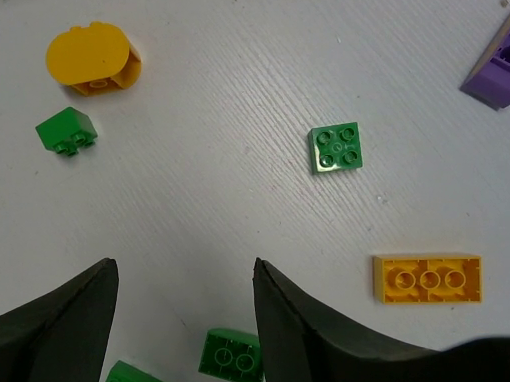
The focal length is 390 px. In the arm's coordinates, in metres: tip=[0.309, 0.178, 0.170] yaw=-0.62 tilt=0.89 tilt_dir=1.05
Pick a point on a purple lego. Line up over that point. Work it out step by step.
Purple lego: pixel (496, 65)
Where the gripper would land: (218, 246)
Offset right in the picture ≈ 0.185 m
Offset up in the picture ≈ 0.123 m
Picture right, in the arm's axes = (cos(yaw), sin(yaw)) = (cos(-0.62), sin(-0.62)) = (0.814, -0.581)
Picture up, in the arm's axes = (-sin(yaw), cos(yaw)) = (0.581, 0.814)
Move = offset right × picture right + offset up × picture up = 0.185 × (0.814, -0.581) + 0.123 × (0.581, 0.814) = (0.222, -0.007) m
Goal = tip + move = (0.309, 0.178) + (0.222, -0.007) = (0.531, 0.171) m
Length of the move = √(0.222² + (-0.007)²) = 0.222 m
Lined up before the move (within 0.02 m)? 0.222 ≥ 0.02, so no
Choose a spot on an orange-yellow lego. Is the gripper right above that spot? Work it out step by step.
Orange-yellow lego: pixel (427, 278)
Where the gripper would land: (218, 246)
Offset right in the picture ≈ 0.147 m
Offset up in the picture ≈ -0.020 m
Picture right, in the arm's axes = (cos(yaw), sin(yaw)) = (cos(-0.62), sin(-0.62)) = (0.814, -0.581)
Picture up, in the arm's axes = (-sin(yaw), cos(yaw)) = (0.581, 0.814)
Move = offset right × picture right + offset up × picture up = 0.147 × (0.814, -0.581) + (-0.020) × (0.581, 0.814) = (0.108, -0.102) m
Goal = tip + move = (0.309, 0.178) + (0.108, -0.102) = (0.417, 0.076) m
Length of the move = √(0.108² + (-0.102)²) = 0.149 m
Lined up (within 0.02 m)? 0.149 ≥ 0.02, so no
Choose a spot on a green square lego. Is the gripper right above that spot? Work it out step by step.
Green square lego: pixel (335, 148)
Where the gripper would land: (218, 246)
Offset right in the picture ≈ 0.083 m
Offset up in the picture ≈ 0.070 m
Picture right, in the arm's axes = (cos(yaw), sin(yaw)) = (cos(-0.62), sin(-0.62)) = (0.814, -0.581)
Picture up, in the arm's axes = (-sin(yaw), cos(yaw)) = (0.581, 0.814)
Move = offset right × picture right + offset up × picture up = 0.083 × (0.814, -0.581) + 0.070 × (0.581, 0.814) = (0.108, 0.009) m
Goal = tip + move = (0.309, 0.178) + (0.108, 0.009) = (0.417, 0.187) m
Length of the move = √(0.108² + 0.009²) = 0.108 m
Lined up (within 0.02 m)? 0.108 ≥ 0.02, so no
